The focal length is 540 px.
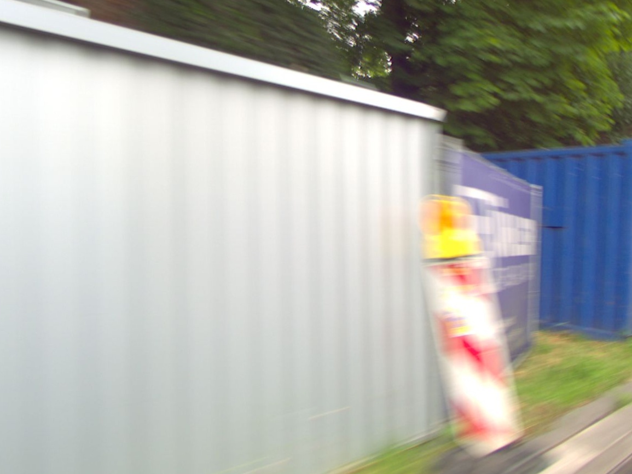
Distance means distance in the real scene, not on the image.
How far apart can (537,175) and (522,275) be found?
8.21 feet

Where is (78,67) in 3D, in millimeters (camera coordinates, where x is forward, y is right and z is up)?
(1978, -898, 618)

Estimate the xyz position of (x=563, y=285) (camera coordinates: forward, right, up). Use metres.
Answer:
(7.32, 3.18, -0.59)

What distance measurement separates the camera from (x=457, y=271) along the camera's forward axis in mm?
3295

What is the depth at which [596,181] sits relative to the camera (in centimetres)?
704

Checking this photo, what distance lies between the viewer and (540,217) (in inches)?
296

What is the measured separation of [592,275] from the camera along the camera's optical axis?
7.90 meters

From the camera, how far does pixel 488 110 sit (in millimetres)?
11825

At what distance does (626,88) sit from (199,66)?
15.0m

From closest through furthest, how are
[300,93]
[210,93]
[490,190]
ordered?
[210,93] → [300,93] → [490,190]

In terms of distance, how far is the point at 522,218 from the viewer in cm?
556

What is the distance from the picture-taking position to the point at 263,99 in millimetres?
2624

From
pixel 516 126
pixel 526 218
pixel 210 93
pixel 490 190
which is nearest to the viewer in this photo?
pixel 210 93

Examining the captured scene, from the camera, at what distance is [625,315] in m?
6.84

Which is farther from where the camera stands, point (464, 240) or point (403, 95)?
point (464, 240)

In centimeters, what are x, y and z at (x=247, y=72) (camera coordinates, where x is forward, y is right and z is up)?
(247, -32, 73)

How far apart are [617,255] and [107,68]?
21.7 ft

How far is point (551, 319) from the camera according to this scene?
24.4 ft

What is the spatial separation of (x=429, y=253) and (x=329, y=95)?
1.19 metres

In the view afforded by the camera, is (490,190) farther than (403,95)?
Yes

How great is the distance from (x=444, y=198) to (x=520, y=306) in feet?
8.42

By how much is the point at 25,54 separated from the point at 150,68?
0.48 m

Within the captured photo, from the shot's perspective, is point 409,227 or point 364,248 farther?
point 409,227
